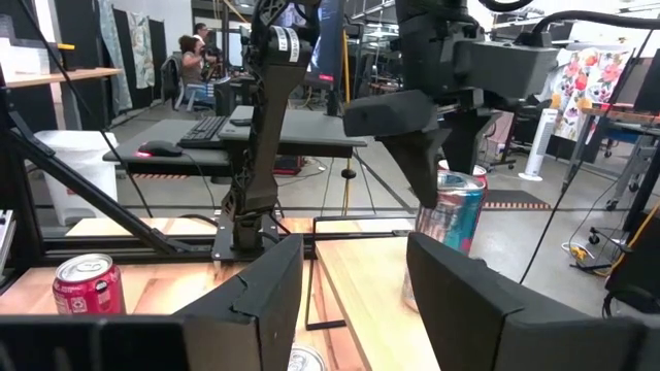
**whether the spot at pixel (x=128, y=352) is farther from the viewer than the spot at pixel (x=307, y=229)**
No

**which one closer to camera, the spot at pixel (x=87, y=126) or the spot at pixel (x=619, y=133)? Reply in plain English.**
The spot at pixel (x=87, y=126) is nearer.

**Please compute the straight-line distance between the spot at pixel (x=87, y=126) and the spot at pixel (x=211, y=272). Reply in plain English.**
Just about 3.33 m.

